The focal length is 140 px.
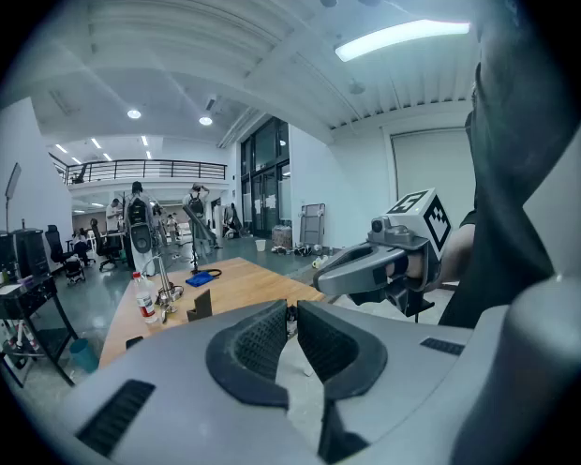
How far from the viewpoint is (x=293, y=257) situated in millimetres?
2968

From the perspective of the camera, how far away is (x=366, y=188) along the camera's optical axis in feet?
7.502

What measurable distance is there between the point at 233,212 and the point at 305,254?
175.84 inches

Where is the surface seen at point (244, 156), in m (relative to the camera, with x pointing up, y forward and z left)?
(3.453, 5.764, 2.090)

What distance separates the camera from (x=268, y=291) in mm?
755

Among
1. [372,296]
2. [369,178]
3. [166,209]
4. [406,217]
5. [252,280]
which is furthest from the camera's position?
[166,209]

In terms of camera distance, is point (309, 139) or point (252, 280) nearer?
point (252, 280)

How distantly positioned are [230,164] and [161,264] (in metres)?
6.822

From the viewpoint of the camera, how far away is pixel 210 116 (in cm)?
406.1

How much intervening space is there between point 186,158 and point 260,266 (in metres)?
6.653

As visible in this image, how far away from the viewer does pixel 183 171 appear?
4898 mm

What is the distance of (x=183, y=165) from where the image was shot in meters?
4.859

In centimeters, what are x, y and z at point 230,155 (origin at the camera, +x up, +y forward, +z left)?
(374.2, 604.5, 287.0)

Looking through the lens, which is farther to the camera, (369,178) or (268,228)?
(268,228)

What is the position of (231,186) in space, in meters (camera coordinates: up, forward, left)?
(2.157, 6.113, 2.713)

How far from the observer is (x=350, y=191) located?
250.8cm

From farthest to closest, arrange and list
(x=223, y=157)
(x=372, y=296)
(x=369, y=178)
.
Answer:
(x=223, y=157) > (x=369, y=178) > (x=372, y=296)

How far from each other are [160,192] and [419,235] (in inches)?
278.67

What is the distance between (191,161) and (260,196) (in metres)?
3.656

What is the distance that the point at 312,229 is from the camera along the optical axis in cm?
314.5

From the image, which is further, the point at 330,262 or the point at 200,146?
the point at 200,146

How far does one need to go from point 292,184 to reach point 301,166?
0.495m

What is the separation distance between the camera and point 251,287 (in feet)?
2.598
